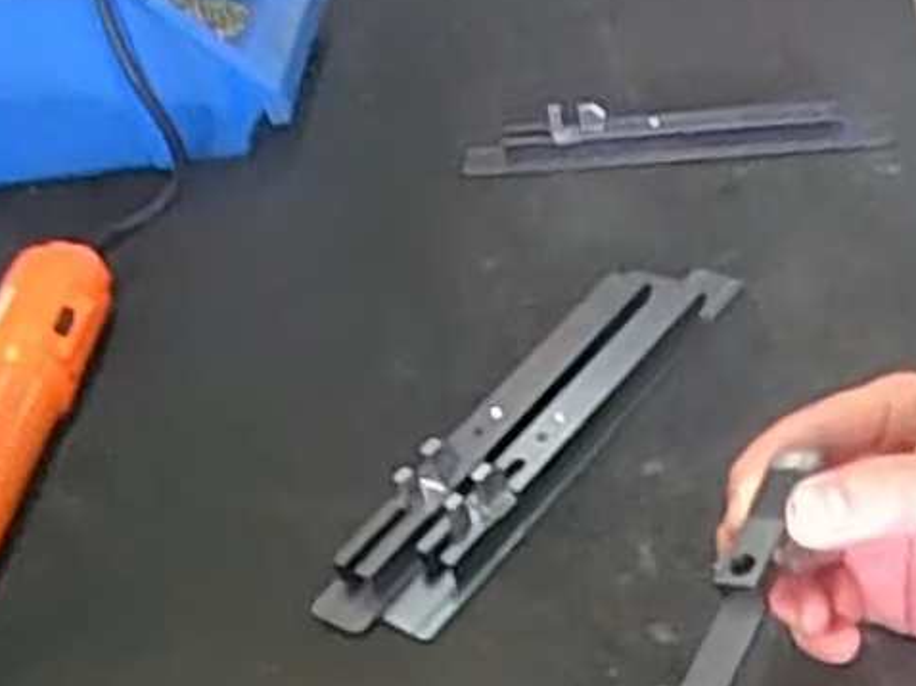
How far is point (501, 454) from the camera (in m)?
0.52
